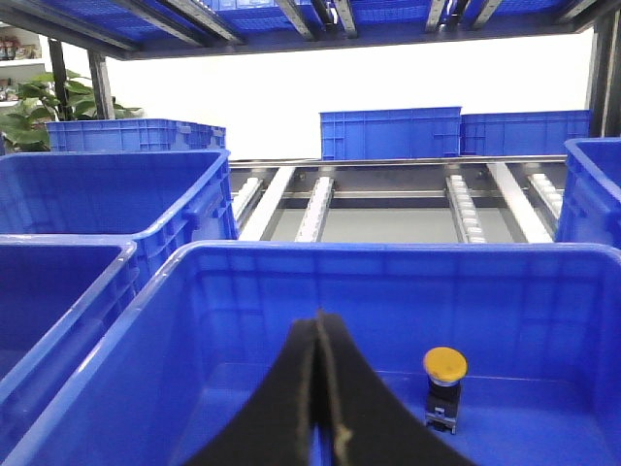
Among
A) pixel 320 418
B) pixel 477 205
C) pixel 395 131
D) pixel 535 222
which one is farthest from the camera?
pixel 395 131

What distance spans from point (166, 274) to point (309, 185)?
66.3cm

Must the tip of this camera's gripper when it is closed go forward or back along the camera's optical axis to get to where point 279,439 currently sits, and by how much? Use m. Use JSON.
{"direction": "back", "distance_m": 0.050}

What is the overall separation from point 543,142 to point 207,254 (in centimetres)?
139.6

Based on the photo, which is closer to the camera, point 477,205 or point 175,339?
point 175,339

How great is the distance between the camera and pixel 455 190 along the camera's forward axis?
95.8 cm

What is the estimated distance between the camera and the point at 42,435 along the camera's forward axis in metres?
0.287

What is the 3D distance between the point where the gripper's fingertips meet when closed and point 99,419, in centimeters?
28.8

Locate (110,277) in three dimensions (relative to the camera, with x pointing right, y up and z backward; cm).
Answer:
(-19.0, -5.0, -44.4)

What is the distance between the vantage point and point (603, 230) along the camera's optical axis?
54.9 cm

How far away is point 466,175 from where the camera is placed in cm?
102.7

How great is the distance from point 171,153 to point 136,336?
451mm

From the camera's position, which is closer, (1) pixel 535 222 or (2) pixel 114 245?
(2) pixel 114 245

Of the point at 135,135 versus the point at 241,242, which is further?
the point at 135,135

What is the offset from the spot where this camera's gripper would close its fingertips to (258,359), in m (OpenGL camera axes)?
(-0.063, -0.122, -0.420)

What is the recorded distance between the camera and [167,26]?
1537mm

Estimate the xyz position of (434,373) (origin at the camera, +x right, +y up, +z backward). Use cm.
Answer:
(10.6, -13.2, -42.0)

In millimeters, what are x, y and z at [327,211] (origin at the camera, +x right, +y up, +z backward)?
(27, 24, -958)

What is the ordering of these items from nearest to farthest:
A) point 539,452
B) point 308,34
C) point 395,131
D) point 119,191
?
1. point 539,452
2. point 119,191
3. point 395,131
4. point 308,34

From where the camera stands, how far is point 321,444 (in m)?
0.100

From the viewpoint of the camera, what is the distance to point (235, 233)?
796 millimetres

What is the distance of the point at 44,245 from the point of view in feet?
1.694

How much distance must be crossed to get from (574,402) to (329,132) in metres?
1.004

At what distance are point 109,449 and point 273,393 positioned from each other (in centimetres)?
33.3

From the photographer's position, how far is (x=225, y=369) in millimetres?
537

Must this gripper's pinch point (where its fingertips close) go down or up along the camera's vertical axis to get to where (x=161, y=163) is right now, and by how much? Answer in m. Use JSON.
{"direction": "up", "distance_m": 0.130}

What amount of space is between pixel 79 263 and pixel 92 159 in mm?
349
